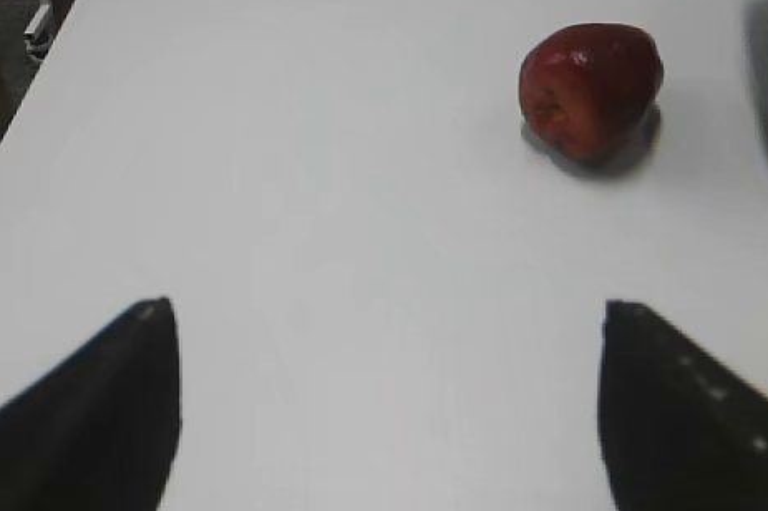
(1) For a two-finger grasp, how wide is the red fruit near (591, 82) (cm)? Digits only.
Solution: 6.7
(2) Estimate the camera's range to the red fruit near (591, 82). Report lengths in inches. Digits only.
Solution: 16.6
